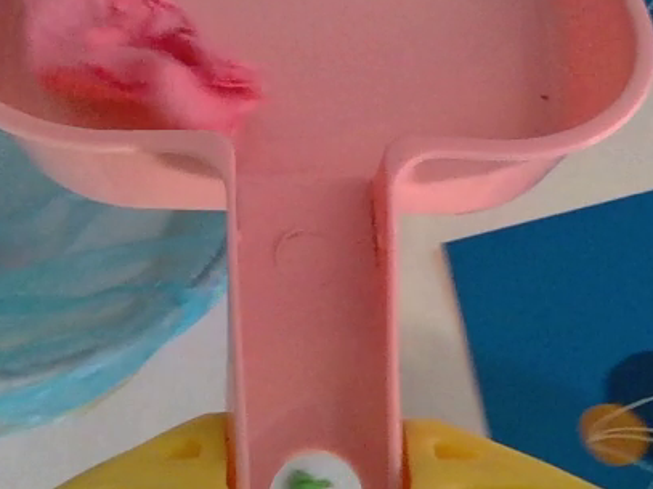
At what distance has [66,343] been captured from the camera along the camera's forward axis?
17.7cm

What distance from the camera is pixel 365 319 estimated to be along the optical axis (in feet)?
0.301

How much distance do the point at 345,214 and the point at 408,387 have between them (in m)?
0.705

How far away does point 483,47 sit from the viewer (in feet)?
0.487

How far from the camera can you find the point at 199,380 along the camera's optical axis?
568mm

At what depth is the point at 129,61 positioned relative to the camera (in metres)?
0.126

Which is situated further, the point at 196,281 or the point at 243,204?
the point at 196,281

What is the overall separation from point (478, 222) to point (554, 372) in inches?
7.03

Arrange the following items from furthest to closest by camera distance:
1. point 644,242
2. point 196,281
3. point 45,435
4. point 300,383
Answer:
1. point 644,242
2. point 45,435
3. point 196,281
4. point 300,383

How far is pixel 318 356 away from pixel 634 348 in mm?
624

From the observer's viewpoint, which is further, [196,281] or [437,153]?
[196,281]

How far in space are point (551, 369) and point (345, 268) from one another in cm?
64.0

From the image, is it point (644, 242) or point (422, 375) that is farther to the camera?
point (422, 375)

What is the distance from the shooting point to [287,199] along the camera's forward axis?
0.095m

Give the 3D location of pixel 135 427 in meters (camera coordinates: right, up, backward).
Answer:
(-0.152, -0.146, -0.505)

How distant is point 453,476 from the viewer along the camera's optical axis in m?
0.075

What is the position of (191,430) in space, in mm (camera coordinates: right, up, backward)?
(-18, -25, -86)

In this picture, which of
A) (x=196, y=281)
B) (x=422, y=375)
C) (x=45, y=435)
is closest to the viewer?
(x=196, y=281)

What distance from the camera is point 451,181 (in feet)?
0.365

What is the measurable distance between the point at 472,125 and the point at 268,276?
0.243 feet

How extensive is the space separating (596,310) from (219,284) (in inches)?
20.81

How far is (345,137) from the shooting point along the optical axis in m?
0.141

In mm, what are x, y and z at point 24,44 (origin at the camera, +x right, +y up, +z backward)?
(-63, 42, -128)
